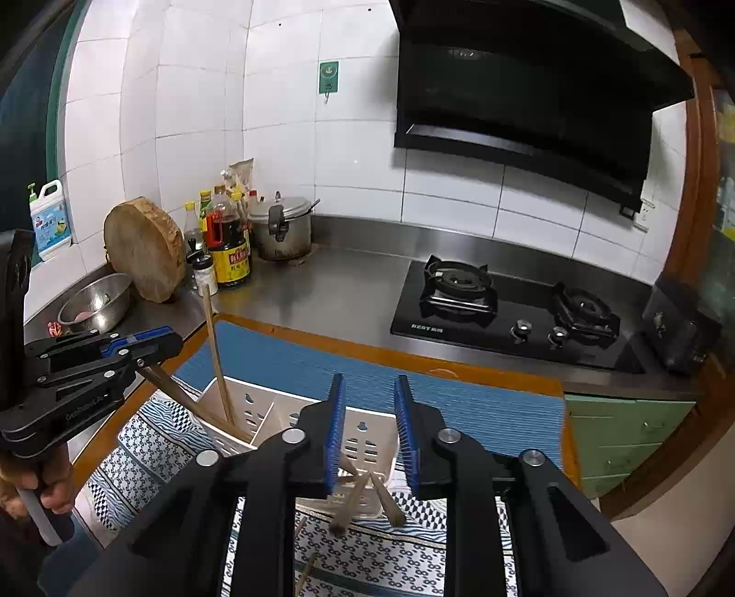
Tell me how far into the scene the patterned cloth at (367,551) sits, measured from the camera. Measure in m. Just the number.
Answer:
0.230
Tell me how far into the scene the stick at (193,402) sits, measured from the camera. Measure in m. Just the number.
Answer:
0.216
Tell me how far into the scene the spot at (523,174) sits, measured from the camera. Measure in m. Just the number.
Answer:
0.744
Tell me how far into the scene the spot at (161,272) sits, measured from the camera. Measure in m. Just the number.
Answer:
0.599
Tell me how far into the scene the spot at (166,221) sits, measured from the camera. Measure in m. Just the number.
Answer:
0.560
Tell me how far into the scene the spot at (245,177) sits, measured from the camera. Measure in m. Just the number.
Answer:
0.950
